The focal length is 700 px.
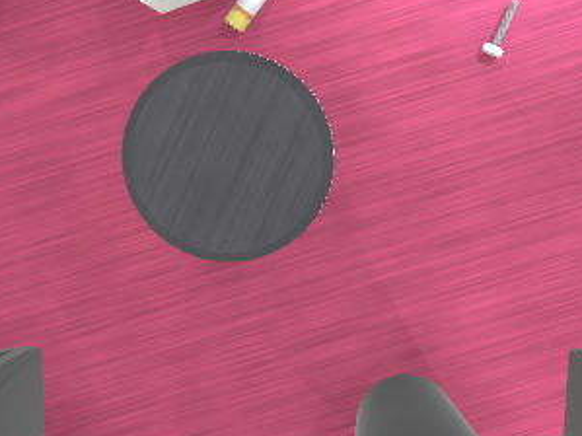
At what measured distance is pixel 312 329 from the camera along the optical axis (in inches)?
14.26

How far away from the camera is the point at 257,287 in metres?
0.360

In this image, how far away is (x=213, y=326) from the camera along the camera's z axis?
36.4cm

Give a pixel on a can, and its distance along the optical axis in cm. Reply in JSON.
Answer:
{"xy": [228, 156], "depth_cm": 23.9}

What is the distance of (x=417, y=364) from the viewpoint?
363 millimetres

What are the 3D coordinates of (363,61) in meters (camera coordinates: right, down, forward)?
(0.036, -0.077, 0.339)

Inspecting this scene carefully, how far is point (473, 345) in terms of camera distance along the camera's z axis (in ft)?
1.183

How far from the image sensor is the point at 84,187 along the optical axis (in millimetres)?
354

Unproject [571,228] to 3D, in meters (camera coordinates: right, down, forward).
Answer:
(0.143, 0.006, 0.349)

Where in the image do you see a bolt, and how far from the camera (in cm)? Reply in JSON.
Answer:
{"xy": [501, 32], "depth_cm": 32.8}

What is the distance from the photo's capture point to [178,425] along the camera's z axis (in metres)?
0.373

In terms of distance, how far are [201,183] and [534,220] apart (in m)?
0.189

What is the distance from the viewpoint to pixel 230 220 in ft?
0.795
